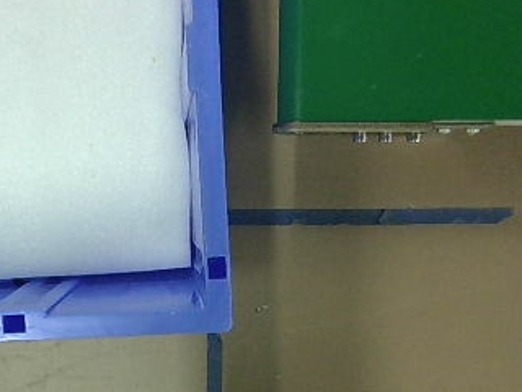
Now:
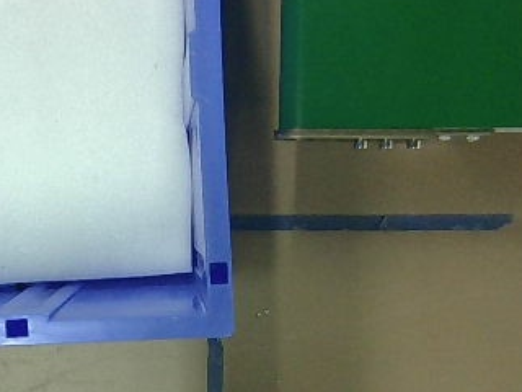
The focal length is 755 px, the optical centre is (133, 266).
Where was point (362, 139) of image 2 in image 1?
[362, 133]
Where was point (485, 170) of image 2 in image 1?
[485, 163]
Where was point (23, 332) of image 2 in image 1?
[20, 327]
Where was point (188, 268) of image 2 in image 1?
[187, 263]
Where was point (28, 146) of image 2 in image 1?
[26, 140]
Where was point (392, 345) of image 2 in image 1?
[392, 340]
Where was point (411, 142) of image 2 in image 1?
[411, 136]
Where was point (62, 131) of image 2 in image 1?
[60, 125]
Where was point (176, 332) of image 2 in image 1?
[175, 327]
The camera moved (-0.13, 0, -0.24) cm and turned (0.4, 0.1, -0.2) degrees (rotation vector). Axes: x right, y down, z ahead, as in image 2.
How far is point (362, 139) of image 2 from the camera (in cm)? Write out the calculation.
Match in image 1: (362, 133)
Lens distortion: small
Without the rotation = (362, 133) rotated by (-0.4, -0.1, 0.2) degrees = (361, 139)
Parallax in x = 361 − 362 = -1 px, too small to triangulate
Estimated depth ≈ 42.1 cm
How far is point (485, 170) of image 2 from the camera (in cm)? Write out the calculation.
Match in image 1: (485, 163)
Lens distortion: small
Without the rotation = (485, 163) rotated by (-0.4, -0.1, 0.2) degrees = (483, 170)
Parallax in x = 483 − 485 = -2 px, too small to triangulate
Estimated depth ≈ 47.0 cm
